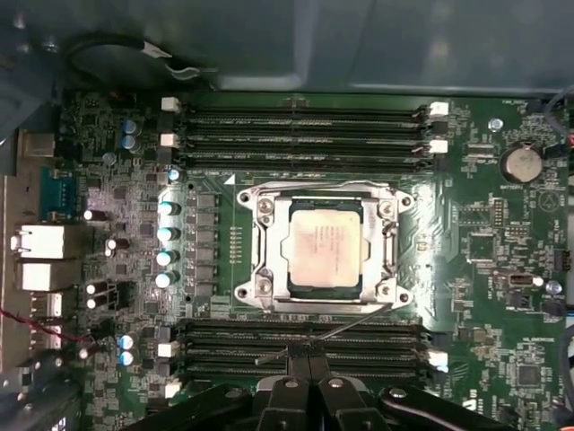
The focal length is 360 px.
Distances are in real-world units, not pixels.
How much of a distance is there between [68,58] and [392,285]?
198mm

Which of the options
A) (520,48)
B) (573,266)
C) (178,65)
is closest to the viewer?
(520,48)

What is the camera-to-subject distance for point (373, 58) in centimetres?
16.9

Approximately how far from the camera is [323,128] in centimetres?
20.5

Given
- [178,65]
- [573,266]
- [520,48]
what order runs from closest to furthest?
[520,48], [178,65], [573,266]

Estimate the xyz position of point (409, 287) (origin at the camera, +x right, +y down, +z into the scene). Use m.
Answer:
(0.072, 0.040, 0.207)

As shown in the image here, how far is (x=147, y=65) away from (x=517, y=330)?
253mm

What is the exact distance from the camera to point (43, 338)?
195 mm

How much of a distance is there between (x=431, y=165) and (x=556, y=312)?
10.8cm

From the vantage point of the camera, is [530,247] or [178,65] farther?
[530,247]

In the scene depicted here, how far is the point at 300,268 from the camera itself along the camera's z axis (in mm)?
201

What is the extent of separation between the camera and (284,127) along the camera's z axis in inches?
8.07

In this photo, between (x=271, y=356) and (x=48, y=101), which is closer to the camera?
(x=48, y=101)

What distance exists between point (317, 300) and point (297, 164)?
0.256 ft

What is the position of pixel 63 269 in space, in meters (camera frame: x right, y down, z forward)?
(-0.121, 0.028, 0.192)

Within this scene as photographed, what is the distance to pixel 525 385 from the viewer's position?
20.6 cm

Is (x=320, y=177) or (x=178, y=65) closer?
(x=178, y=65)

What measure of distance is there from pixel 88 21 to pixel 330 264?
0.526 feet

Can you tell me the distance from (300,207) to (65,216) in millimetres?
138

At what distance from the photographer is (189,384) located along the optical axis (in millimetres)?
201

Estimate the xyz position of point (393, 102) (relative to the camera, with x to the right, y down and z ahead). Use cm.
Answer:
(6.3, -6.8, 20.6)

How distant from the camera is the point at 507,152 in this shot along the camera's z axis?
20.5 centimetres

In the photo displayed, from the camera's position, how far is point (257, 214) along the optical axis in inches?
8.02
